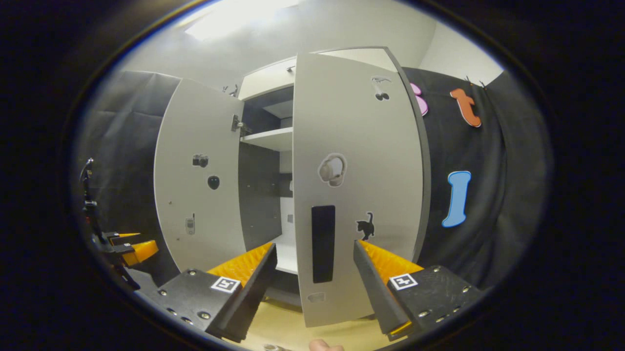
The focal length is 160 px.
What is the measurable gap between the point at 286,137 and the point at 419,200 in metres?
0.42

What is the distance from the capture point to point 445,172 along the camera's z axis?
52.7cm

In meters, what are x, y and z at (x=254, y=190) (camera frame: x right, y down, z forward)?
(-0.229, 0.052, 0.572)

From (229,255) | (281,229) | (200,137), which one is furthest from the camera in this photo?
(281,229)

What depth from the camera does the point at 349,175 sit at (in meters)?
0.24

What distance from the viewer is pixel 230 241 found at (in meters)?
0.41

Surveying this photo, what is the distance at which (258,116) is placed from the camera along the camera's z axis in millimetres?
545

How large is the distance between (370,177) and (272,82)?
17.51 inches

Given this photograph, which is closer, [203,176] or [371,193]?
[371,193]

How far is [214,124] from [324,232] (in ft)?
1.38

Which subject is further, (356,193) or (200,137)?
(200,137)

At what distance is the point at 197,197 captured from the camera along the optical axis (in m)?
0.31

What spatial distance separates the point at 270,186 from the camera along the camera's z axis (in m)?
0.68

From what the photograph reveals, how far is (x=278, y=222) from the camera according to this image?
2.402ft

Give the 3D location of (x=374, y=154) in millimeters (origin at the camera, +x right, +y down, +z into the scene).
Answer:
(103, -48, 248)

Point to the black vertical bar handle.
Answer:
[322, 243]

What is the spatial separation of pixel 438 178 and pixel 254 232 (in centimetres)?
82.8

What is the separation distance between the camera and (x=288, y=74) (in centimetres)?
38.4
